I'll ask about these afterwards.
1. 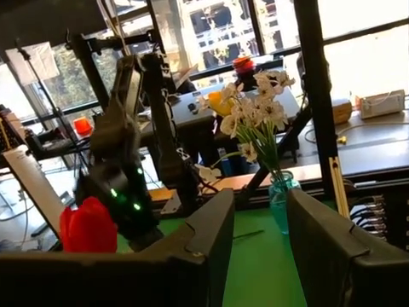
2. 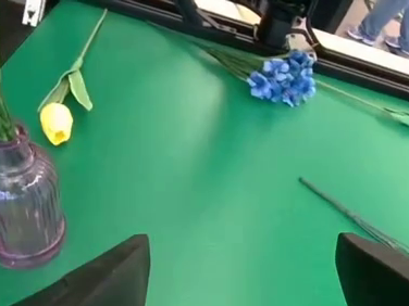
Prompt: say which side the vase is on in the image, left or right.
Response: left

